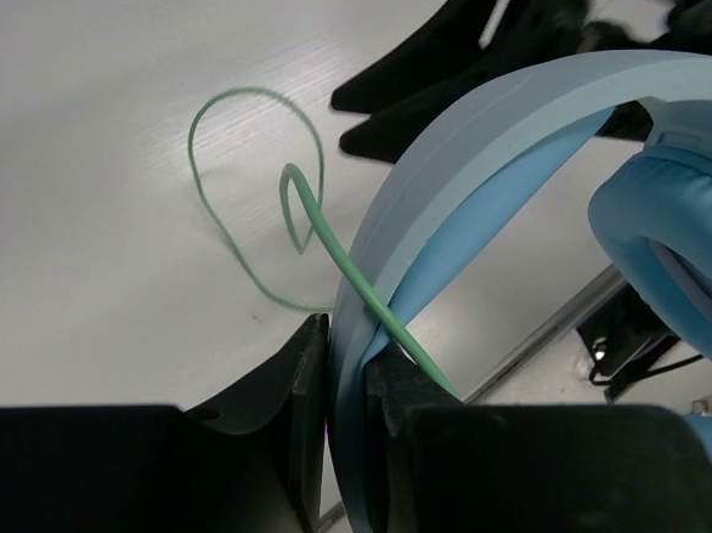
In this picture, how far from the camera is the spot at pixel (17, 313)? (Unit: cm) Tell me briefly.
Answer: About 36.9cm from the camera.
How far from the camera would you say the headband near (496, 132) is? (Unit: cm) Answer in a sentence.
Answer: That's 10.2cm.
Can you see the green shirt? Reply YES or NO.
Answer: NO.
